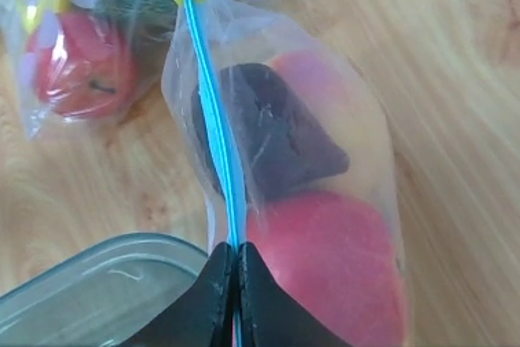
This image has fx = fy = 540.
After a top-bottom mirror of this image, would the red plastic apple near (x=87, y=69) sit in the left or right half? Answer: Left
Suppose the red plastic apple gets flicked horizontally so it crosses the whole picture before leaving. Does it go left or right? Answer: Right
